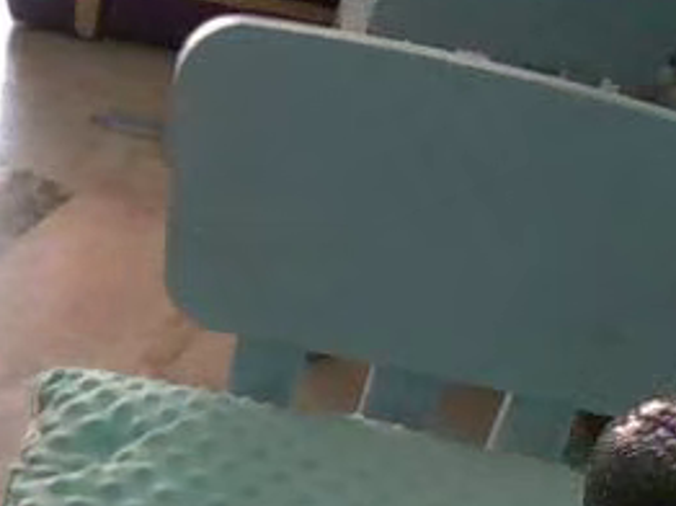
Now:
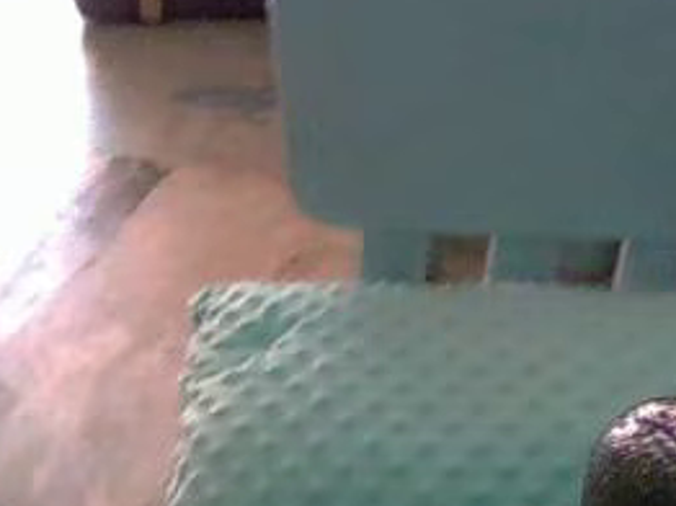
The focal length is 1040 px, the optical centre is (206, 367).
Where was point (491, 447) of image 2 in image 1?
out of view
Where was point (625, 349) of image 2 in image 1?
out of view
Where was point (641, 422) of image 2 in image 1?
on the gripper
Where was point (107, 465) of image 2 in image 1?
out of view
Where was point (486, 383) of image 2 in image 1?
out of view
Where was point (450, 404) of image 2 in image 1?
out of view
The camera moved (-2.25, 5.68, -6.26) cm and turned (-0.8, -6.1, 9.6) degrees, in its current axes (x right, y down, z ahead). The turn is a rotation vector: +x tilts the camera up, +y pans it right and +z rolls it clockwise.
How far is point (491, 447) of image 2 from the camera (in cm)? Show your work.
Same point in image 1: out of view, so can't triangulate
Depth by eye ≈ 55.2 cm
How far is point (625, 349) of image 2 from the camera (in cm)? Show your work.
Same point in image 1: out of view, so can't triangulate
Depth by eye ≈ 60.6 cm
